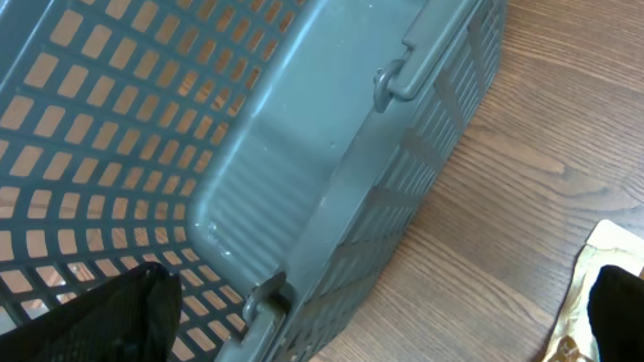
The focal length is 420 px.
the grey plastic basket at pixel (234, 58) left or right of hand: Left
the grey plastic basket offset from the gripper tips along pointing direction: 355 mm
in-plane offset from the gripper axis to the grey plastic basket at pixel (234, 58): Left: 144 mm, down: 41 mm
